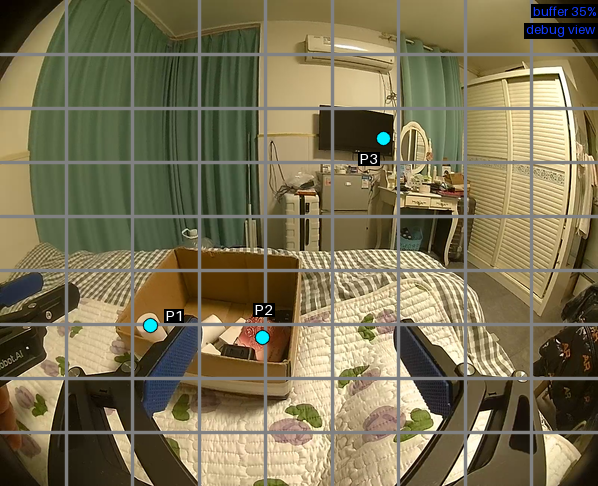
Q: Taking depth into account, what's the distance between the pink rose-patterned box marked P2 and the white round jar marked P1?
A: Somewhere around 0.15 meters.
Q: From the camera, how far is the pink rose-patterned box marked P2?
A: About 0.30 meters from the camera.
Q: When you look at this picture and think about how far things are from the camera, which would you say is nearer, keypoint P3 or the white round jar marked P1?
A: Going with the white round jar marked P1.
